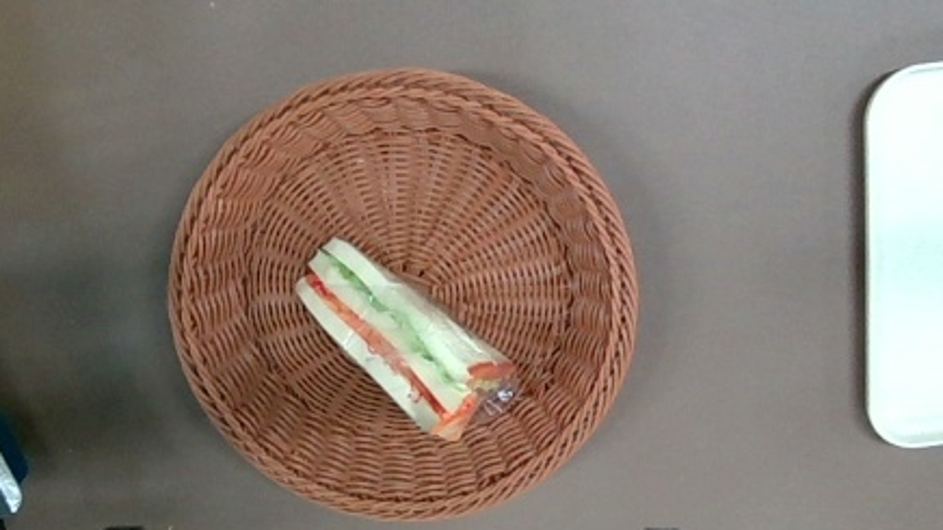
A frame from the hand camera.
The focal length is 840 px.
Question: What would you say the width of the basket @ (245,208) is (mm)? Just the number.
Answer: 292

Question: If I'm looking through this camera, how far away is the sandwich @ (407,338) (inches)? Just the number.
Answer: 19

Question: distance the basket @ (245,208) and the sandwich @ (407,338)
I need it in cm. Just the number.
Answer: 14

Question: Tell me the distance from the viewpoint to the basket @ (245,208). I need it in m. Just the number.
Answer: 0.54

